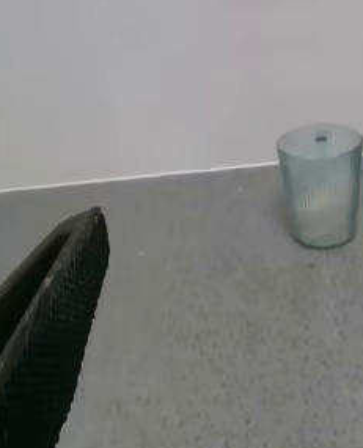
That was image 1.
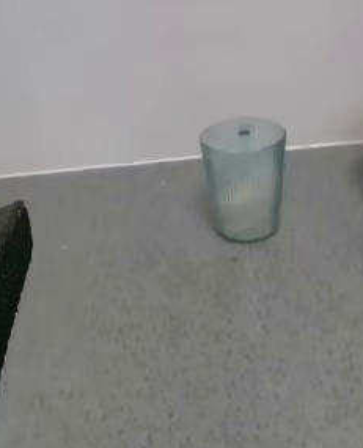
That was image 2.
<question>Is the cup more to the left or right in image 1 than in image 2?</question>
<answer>Right</answer>
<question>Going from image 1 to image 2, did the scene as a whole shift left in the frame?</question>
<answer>Yes</answer>
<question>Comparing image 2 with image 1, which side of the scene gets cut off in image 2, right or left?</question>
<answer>Left</answer>
